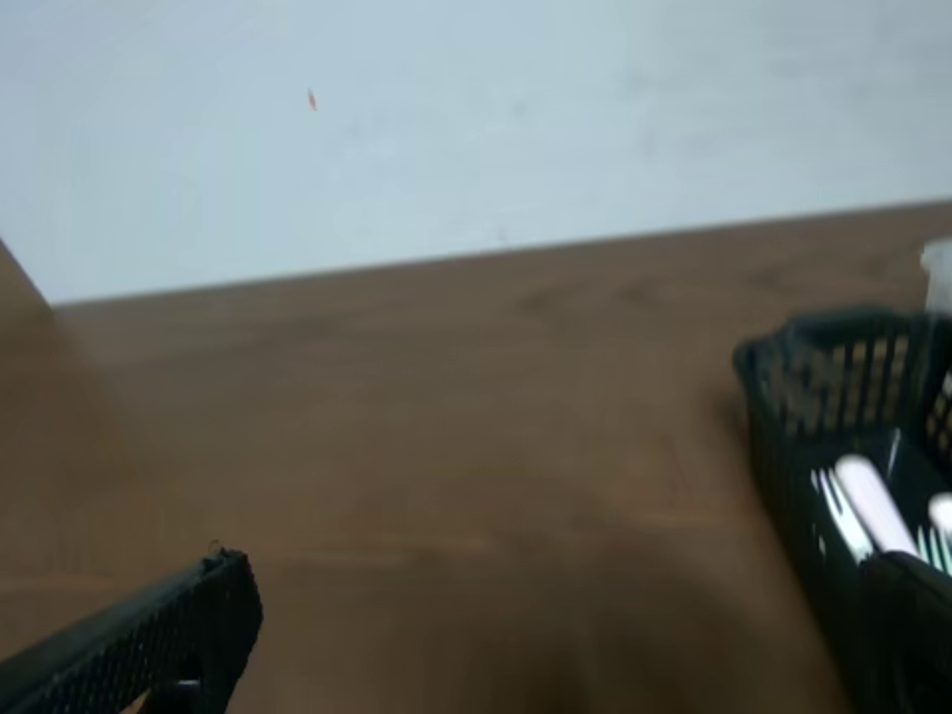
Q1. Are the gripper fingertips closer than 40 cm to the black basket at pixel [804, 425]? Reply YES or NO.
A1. YES

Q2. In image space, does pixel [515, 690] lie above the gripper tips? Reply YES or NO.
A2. NO

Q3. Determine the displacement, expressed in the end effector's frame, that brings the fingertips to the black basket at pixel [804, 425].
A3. right by 15.5 cm, down by 13.5 cm and forward by 26.0 cm

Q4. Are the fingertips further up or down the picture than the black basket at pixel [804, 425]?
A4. down

